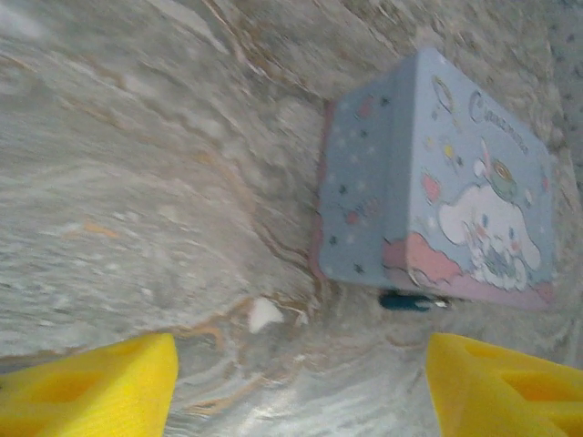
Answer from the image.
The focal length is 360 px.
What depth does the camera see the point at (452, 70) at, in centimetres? 20.1 cm.
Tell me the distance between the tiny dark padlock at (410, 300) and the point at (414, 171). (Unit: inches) 4.0 in.
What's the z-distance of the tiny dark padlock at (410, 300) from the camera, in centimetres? 23.5 cm.
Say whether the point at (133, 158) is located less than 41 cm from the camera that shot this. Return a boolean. True
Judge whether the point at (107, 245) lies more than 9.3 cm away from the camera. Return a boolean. True
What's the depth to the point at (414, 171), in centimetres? 16.9 cm.
